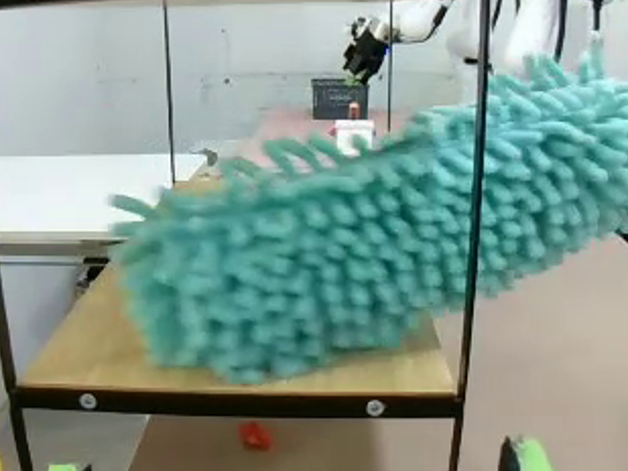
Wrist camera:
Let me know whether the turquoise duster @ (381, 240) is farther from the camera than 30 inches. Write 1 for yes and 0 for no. 0
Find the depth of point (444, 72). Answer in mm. ~3123 millimeters
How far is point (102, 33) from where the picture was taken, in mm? ~3321 millimeters
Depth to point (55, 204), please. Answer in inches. ~49.5 inches
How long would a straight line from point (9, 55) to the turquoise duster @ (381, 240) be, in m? ~2.306 meters
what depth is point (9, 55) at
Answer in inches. ~89.3 inches
